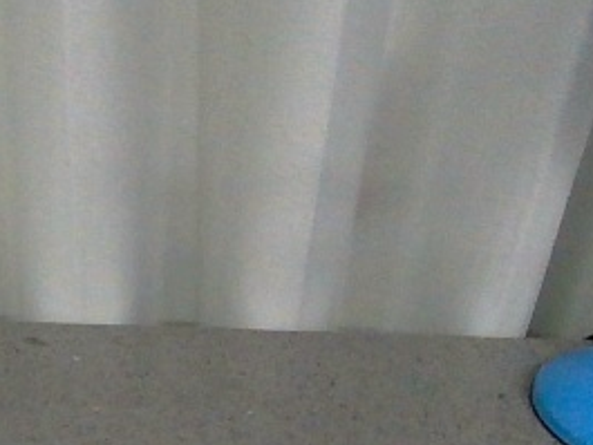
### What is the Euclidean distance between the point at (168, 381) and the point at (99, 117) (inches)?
6.7 inches

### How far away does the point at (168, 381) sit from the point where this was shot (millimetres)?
563 millimetres

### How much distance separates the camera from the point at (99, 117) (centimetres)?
55.4 centimetres

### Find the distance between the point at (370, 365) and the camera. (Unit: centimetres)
61.5 centimetres

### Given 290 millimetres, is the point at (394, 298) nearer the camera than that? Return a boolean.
false

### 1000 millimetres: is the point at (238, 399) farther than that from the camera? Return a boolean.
false

